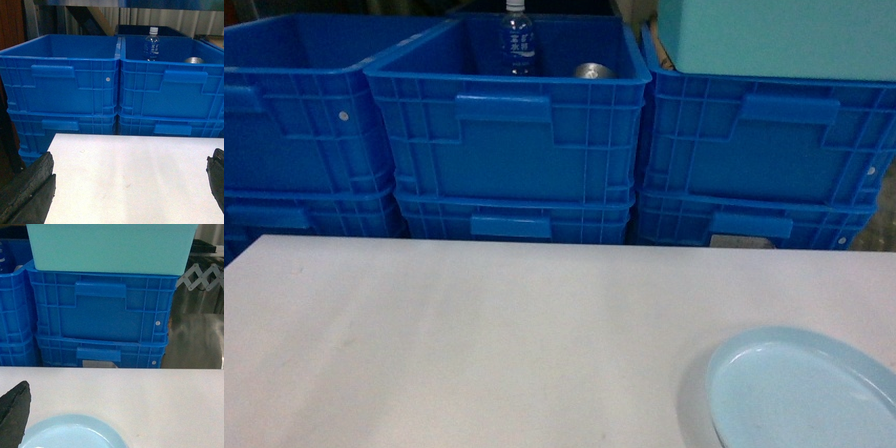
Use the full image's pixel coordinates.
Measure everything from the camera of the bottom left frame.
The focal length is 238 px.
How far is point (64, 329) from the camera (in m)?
0.546
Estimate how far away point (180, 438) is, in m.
0.383
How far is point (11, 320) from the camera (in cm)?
50.3
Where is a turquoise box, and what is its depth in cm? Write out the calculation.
Location: (109, 240)
Edge pixels: (30, 239), (191, 246)
Size in the image = √((191 - 30)² + (246 - 239)²) = 161 px
Physical size ≈ 30.3 cm
Distance = focal length · physical size / size in the image = 238 · 30.3 / 161 = 44.8 cm
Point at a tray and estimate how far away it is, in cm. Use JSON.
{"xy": [71, 445], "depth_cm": 36.5}
